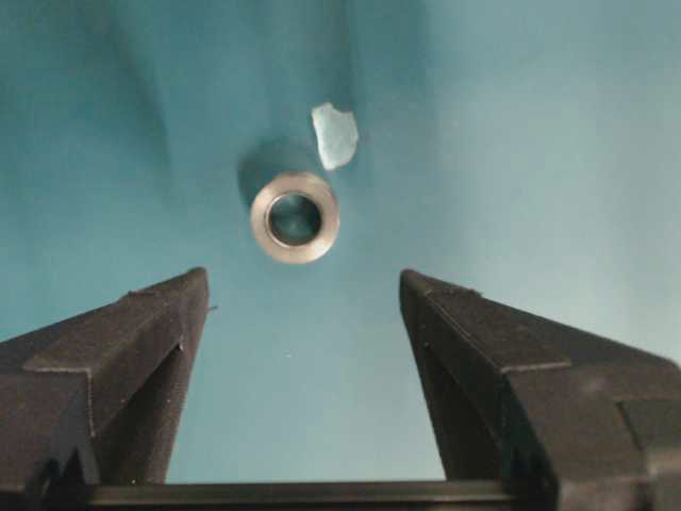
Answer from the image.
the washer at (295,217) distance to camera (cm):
19.2
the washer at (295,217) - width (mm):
24
